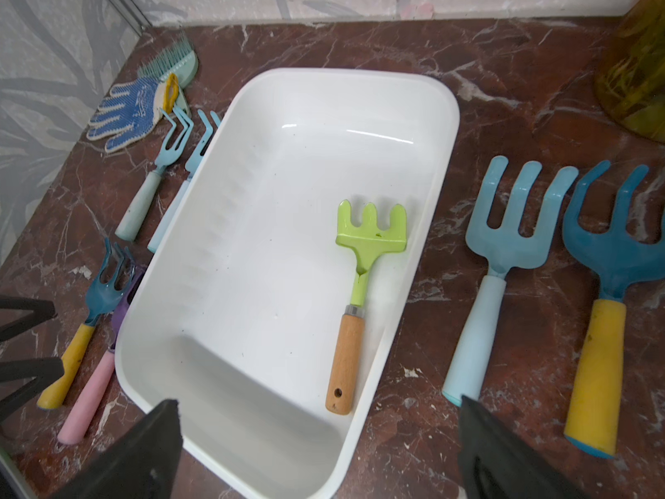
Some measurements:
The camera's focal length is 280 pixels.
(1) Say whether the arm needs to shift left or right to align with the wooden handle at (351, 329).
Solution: Right.
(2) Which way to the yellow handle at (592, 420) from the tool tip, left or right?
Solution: Right.
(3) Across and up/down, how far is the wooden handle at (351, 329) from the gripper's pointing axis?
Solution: 3.1 centimeters right and 8.7 centimeters down.
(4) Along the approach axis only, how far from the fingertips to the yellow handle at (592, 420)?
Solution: 6.3 centimeters.
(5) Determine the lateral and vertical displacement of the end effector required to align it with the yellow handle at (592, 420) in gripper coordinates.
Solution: 18.9 centimeters right and 9.5 centimeters down.
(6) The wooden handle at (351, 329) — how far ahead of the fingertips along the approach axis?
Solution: 13.7 centimeters.
